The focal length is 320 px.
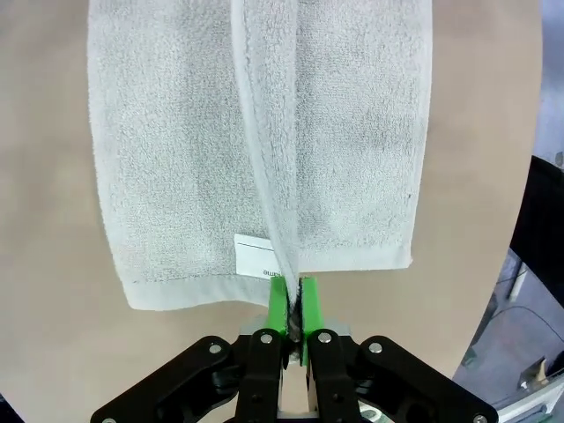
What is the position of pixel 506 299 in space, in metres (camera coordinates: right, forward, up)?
(1.306, 1.511, -0.473)

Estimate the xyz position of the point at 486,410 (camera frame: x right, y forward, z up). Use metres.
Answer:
(0.057, 0.065, -0.054)

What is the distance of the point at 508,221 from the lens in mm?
219

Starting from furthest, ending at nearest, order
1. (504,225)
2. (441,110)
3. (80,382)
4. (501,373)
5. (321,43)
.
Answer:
(501,373), (80,382), (504,225), (441,110), (321,43)

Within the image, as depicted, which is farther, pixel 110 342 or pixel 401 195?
pixel 110 342

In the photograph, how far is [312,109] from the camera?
0.564ft

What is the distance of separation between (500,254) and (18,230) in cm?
39.2

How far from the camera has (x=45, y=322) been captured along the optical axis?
8.49 inches

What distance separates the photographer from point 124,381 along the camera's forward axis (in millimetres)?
248

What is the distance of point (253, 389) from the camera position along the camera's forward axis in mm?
80

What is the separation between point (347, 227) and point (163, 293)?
0.135 m

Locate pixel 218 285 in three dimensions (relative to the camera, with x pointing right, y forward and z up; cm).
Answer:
(-4.4, 21.1, -4.5)

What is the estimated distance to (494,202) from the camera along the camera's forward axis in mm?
210

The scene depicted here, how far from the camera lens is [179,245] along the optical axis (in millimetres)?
198

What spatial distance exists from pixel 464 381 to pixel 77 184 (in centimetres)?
245.4

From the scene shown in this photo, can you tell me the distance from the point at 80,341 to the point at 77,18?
9.89 inches

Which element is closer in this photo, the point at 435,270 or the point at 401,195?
the point at 401,195

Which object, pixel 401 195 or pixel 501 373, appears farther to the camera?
pixel 501 373

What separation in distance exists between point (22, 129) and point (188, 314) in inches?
7.00

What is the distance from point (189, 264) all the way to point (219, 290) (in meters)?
0.028

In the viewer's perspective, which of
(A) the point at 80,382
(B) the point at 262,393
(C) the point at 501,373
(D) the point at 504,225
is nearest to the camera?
(B) the point at 262,393

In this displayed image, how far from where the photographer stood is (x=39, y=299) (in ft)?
0.675

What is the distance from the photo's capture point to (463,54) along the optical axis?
16.4 centimetres
